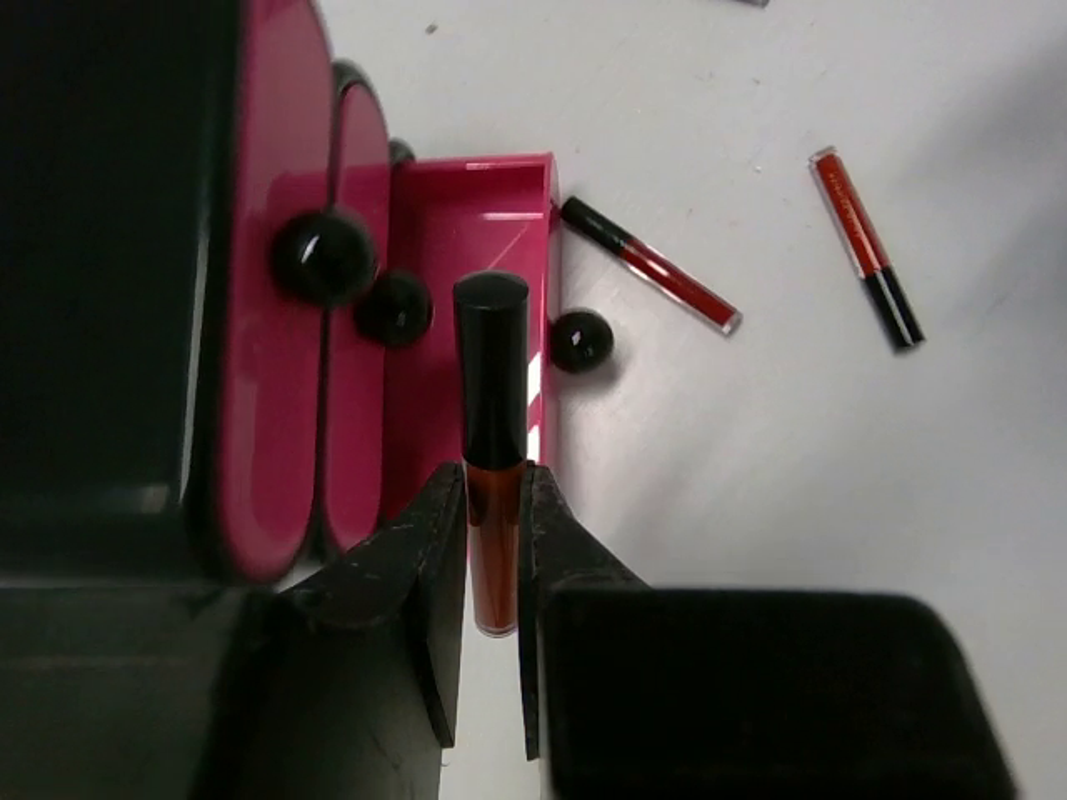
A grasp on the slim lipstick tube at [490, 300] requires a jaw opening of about 0.013m.
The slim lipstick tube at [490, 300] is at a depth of 0.112m.
